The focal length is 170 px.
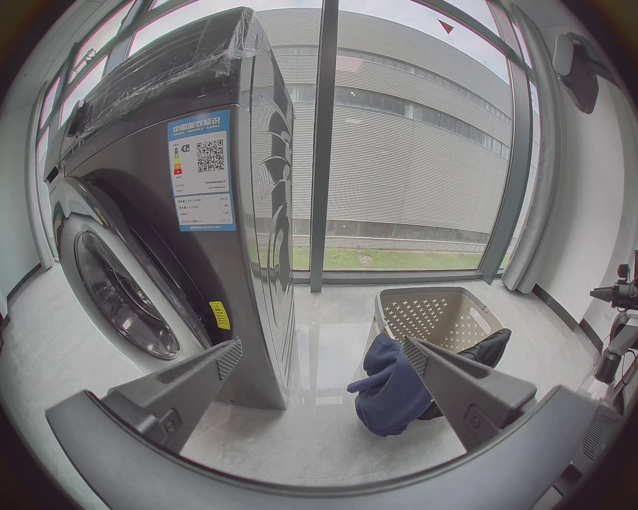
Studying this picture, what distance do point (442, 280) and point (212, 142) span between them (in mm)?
1474

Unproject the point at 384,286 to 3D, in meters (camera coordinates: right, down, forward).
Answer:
(0.434, 0.205, 1.082)

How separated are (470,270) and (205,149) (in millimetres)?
1804

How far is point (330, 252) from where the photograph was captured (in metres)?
1.073

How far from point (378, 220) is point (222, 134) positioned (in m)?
0.983

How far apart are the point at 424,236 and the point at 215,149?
123.0cm

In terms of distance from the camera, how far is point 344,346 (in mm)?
686

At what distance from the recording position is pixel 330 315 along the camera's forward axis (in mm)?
852

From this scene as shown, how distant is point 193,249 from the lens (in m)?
0.163

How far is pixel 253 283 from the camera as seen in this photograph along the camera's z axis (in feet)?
0.628

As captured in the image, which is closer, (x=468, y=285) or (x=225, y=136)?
(x=225, y=136)

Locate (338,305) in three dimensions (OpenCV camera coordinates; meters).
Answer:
(0.110, 0.277, 0.918)

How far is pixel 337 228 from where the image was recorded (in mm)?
1001

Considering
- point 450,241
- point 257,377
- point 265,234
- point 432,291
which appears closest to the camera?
point 265,234

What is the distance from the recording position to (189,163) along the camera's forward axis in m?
0.123

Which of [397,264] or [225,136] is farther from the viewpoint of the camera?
[397,264]

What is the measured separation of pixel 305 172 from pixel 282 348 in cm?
76.5

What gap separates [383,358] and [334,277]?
762mm

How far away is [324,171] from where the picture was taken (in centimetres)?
70.6

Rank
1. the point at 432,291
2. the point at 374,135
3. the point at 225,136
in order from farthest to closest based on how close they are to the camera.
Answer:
the point at 374,135 → the point at 432,291 → the point at 225,136

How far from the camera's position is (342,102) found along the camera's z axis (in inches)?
26.98

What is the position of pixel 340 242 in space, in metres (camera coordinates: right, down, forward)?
(0.133, -0.075, 1.045)

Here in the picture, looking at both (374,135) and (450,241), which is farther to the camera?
(450,241)
